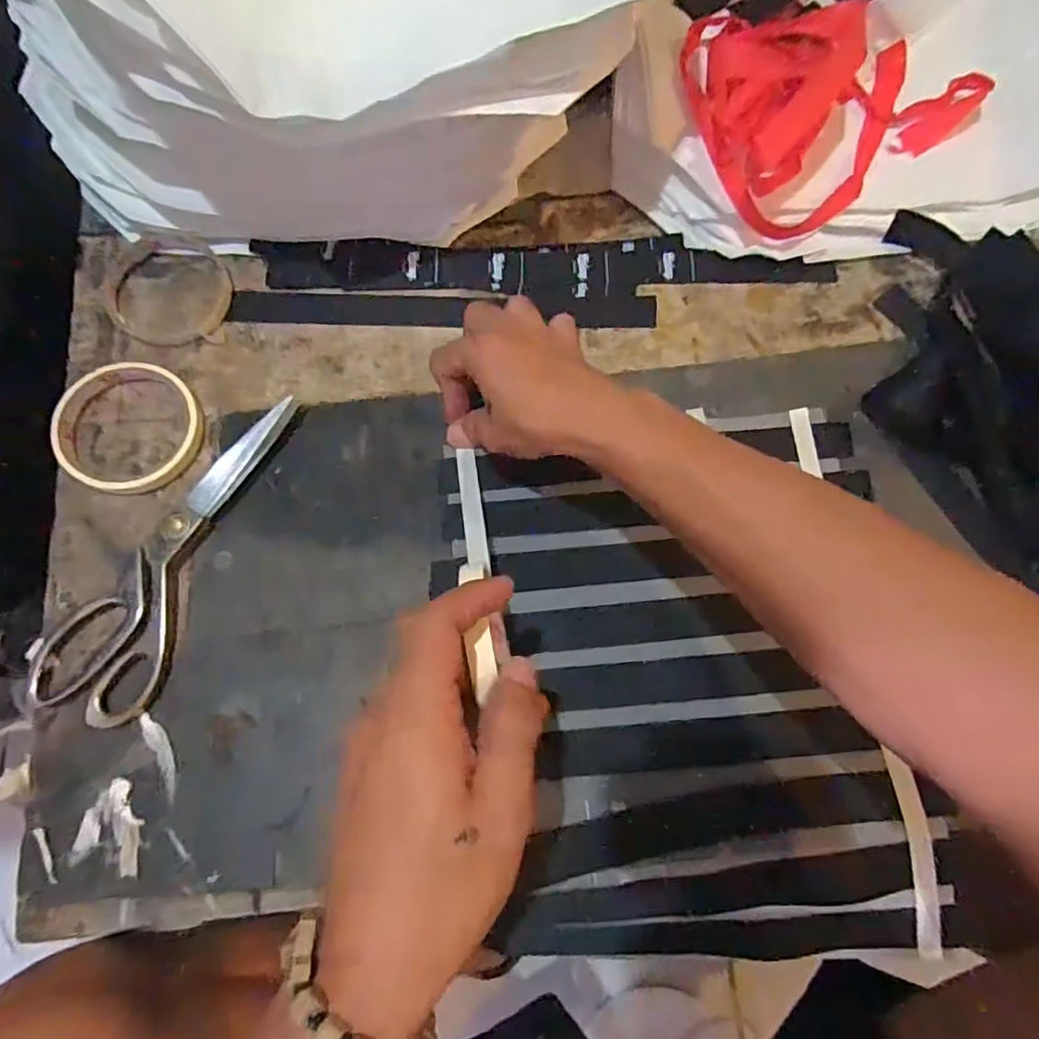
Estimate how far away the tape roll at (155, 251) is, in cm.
43.6
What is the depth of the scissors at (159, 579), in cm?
38.9
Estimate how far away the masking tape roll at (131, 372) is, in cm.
40.3
